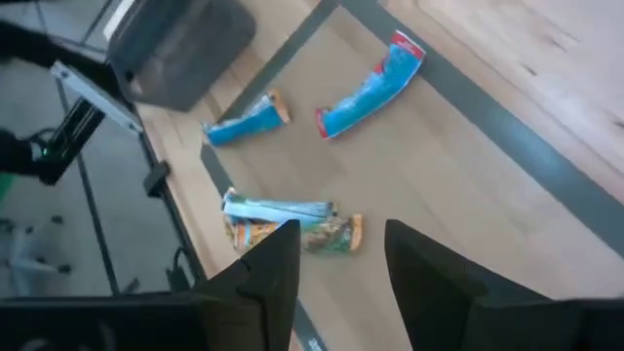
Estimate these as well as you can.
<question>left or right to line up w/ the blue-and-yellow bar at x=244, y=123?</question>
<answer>Aligning the TCP with the blue-and-yellow bar at x=244, y=123 requires a shift to the left.</answer>
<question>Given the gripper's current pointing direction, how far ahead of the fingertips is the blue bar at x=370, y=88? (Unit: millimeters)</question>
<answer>The axial distance from the jaws to the blue bar at x=370, y=88 is 226 mm.</answer>
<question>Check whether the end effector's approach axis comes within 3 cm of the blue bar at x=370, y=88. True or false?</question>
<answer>False</answer>
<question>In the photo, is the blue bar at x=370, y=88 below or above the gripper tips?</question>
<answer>The blue bar at x=370, y=88 appears above the gripper tips in the photo.</answer>
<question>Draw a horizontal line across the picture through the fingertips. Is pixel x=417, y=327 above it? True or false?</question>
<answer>False.</answer>
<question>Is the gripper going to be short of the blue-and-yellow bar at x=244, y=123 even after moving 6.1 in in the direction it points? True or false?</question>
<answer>True</answer>
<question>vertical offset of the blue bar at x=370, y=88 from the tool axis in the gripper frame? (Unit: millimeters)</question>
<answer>In the gripper's own frame, the vertical correction needed to align with the blue bar at x=370, y=88 is 29 mm up.</answer>
